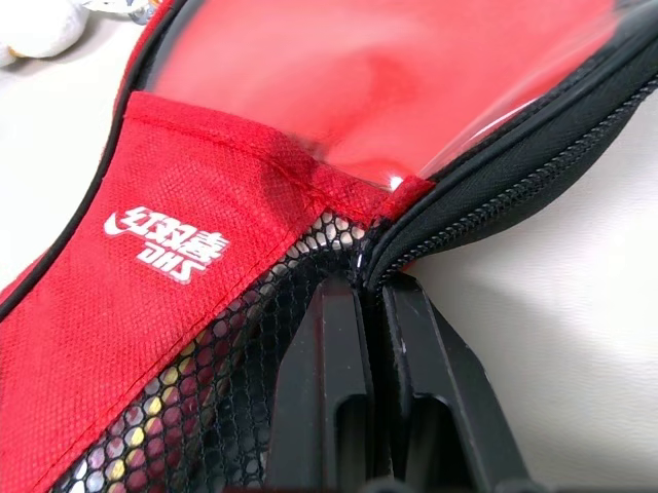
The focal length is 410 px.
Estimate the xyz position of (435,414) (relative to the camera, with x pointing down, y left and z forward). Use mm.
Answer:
(25, -17, 60)

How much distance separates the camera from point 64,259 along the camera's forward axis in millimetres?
127

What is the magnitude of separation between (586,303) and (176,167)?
112 millimetres

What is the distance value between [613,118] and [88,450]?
119 mm

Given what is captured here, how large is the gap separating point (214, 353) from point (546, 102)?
0.083 metres

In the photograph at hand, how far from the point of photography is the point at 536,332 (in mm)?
95

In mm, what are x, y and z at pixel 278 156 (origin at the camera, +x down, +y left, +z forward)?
(-23, 12, 105)

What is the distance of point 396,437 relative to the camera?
64 millimetres

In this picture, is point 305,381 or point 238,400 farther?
point 238,400

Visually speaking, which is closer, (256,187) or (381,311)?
(381,311)

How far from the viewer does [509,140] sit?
74mm

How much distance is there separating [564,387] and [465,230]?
0.144 ft

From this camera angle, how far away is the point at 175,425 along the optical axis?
0.084 m

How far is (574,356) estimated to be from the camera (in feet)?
0.299

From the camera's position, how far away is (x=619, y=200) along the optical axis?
0.102m

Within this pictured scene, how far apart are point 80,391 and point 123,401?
0.012 m

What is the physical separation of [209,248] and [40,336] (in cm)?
5.5

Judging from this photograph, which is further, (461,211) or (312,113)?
(312,113)

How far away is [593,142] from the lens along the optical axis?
0.240 ft

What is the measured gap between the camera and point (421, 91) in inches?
4.16

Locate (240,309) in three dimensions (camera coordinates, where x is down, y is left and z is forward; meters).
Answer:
(0.014, 0.019, 0.090)
